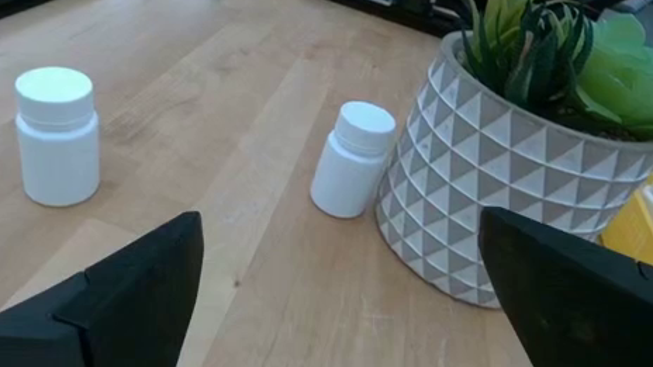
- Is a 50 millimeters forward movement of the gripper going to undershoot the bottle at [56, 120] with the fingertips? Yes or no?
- yes
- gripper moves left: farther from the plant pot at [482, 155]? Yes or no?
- yes
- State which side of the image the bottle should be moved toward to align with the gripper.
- right
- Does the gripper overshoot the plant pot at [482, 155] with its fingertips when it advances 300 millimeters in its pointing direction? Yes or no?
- yes
